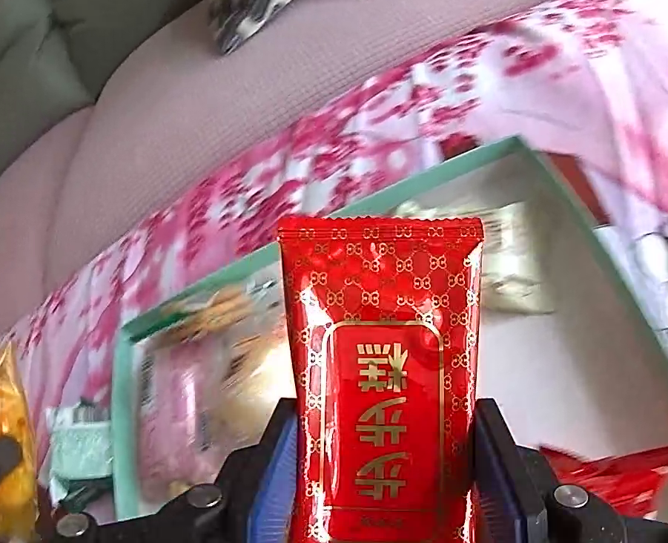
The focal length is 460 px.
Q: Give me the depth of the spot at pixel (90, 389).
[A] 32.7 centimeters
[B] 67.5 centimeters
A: [A] 32.7 centimeters
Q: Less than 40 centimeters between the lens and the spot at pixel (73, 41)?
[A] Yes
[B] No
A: [B] No
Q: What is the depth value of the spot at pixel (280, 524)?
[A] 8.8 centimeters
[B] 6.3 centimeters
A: [A] 8.8 centimeters
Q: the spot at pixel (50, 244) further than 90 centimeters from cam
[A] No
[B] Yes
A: [A] No
